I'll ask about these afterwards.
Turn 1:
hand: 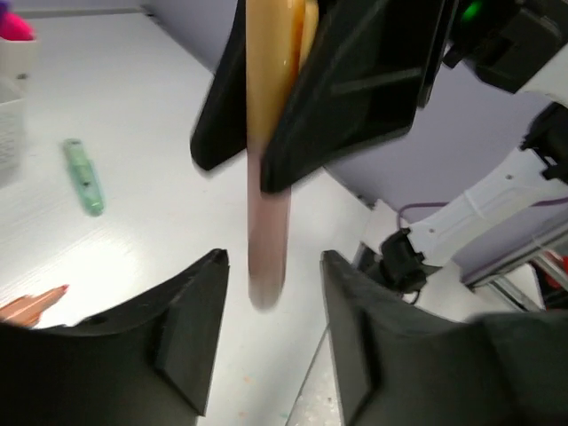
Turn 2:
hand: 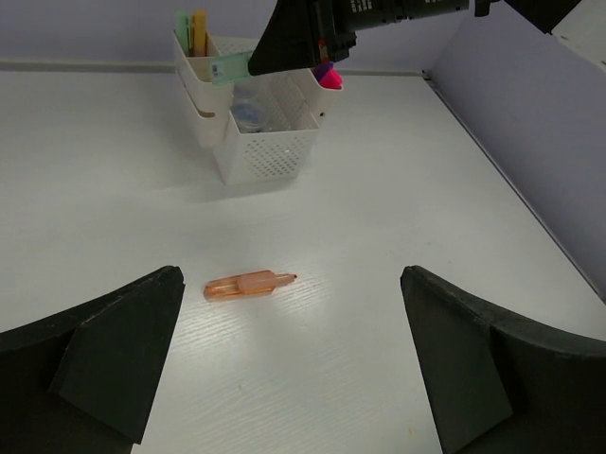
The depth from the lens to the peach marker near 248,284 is 43.7 centimeters.
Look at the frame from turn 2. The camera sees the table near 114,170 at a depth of 47.1 centimeters.
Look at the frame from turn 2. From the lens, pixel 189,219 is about 47.2 centimeters away.
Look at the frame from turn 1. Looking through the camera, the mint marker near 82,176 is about 44.4 centimeters away.
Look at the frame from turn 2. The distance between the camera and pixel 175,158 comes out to 51.5 centimeters.
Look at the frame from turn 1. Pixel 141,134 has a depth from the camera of 55.7 centimeters.
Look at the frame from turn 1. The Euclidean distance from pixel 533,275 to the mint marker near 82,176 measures 125.2 centimeters.
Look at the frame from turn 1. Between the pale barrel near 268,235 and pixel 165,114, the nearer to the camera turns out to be the pale barrel near 268,235.
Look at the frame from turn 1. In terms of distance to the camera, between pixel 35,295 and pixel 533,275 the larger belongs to pixel 533,275.
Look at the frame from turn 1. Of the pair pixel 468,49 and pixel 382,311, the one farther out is pixel 468,49.
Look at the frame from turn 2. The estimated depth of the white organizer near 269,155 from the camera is 50.0 centimeters.
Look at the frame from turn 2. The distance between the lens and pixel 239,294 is 44.0 centimeters.
